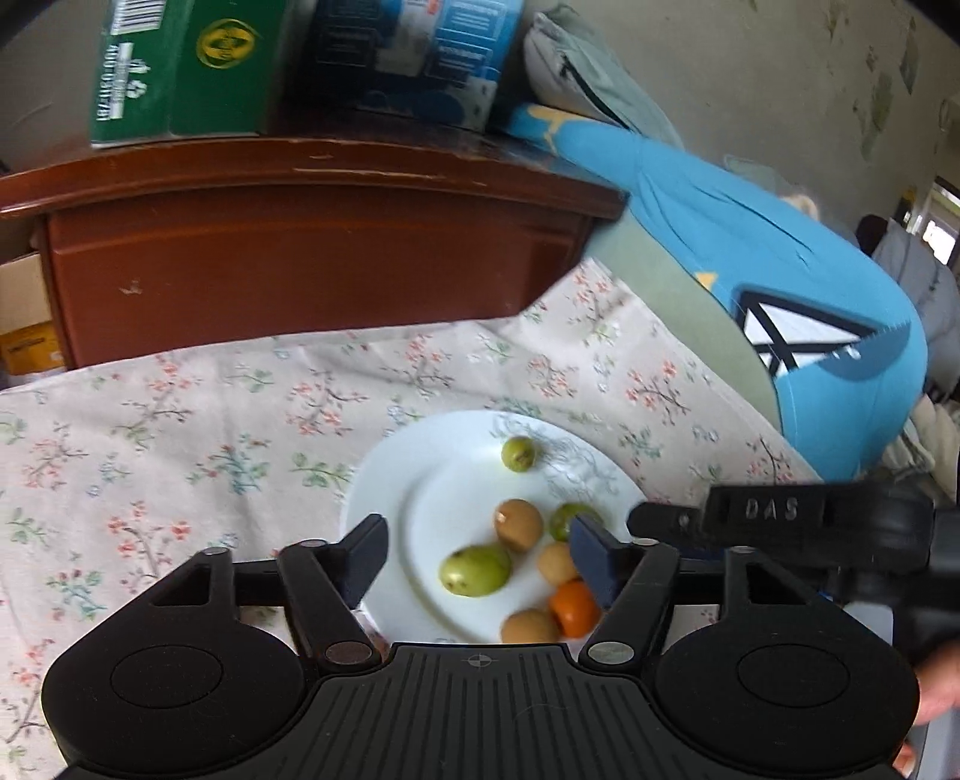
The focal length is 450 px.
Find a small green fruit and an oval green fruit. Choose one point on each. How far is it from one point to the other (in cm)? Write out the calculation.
Small green fruit: pixel (518, 453), depth ~ 29.1 cm
Oval green fruit: pixel (476, 570), depth ~ 20.8 cm
Offset in the image plane ~ 5.7 cm
Depth offset = 29.1 - 20.8 = 8.3 cm
Distance = sqrt(offset in the image plane**2 + depth offset**2) = sqrt(5.7**2 + 8.3**2) = 10.1 cm
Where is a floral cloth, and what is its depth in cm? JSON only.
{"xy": [180, 420], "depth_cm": 24.7}
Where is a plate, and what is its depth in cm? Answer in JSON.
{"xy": [390, 468], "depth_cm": 26.1}
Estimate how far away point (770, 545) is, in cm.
12.1
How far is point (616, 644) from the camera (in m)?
0.061
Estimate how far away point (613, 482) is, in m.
0.304
